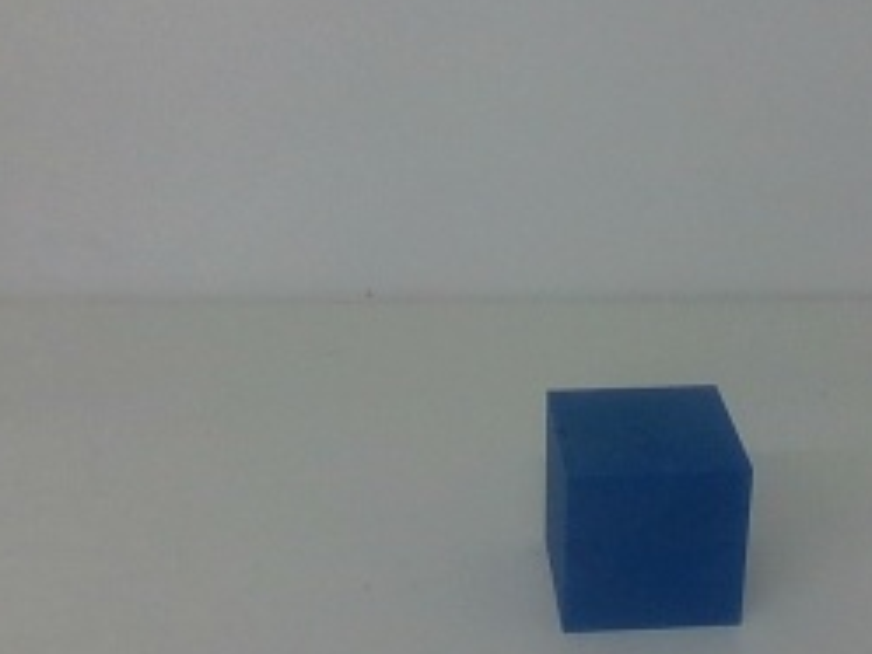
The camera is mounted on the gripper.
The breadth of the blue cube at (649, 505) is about 5.4 centimetres.
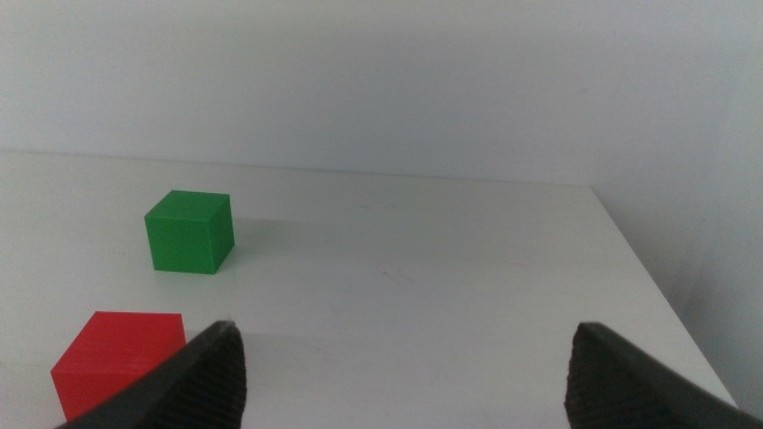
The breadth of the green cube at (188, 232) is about 7.0 centimetres.
